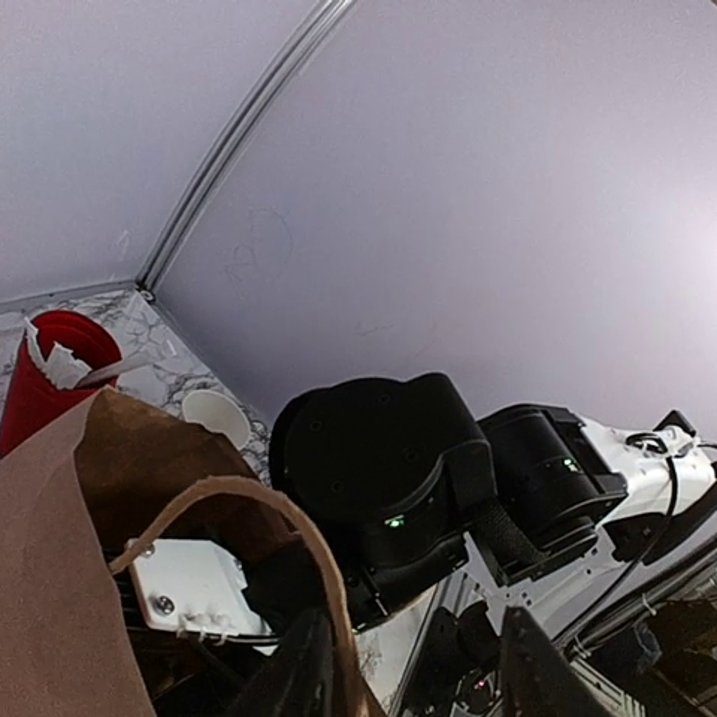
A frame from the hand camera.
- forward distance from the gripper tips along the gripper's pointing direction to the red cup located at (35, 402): 9.8 in.
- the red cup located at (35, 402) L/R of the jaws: Left.
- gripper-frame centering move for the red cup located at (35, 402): 13.1 in to the left, then 3.5 in down.
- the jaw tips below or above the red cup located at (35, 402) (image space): Below.
